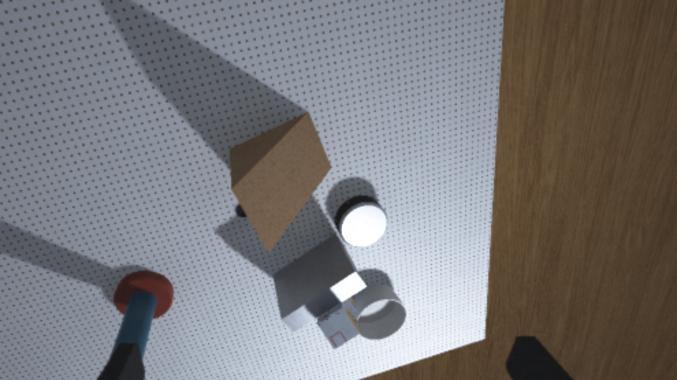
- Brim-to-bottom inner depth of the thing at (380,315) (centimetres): 4.3
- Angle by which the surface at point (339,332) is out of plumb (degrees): 62
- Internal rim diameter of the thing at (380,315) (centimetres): 9.7
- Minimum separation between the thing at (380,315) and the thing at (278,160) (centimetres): 25.9
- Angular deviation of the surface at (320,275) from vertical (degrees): 0
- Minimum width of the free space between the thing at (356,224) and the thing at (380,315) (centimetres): 11.4
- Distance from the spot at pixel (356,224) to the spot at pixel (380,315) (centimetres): 25.1
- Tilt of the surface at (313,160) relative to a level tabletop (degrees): 49
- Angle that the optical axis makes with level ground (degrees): 60
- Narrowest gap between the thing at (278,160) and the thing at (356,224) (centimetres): 6.4
